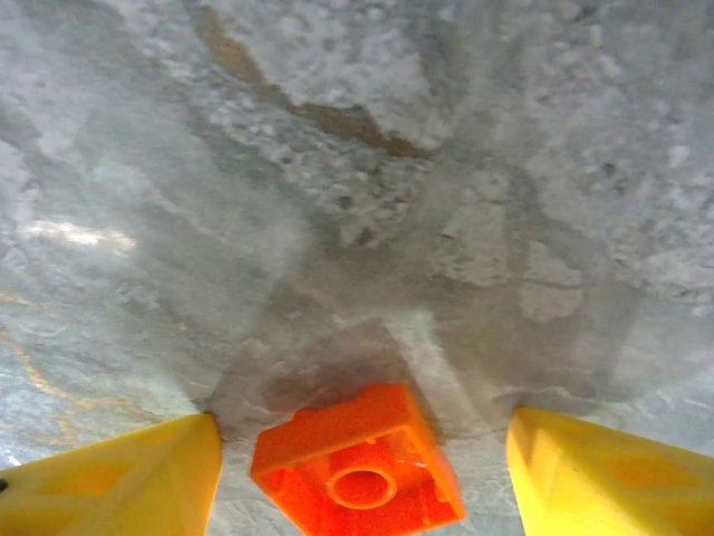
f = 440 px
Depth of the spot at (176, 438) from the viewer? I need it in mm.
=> roughly 78 mm
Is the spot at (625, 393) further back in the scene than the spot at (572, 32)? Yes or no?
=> yes
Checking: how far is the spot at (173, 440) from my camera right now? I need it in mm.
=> roughly 77 mm
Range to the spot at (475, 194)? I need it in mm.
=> roughly 68 mm
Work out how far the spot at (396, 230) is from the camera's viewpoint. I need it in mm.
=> roughly 71 mm
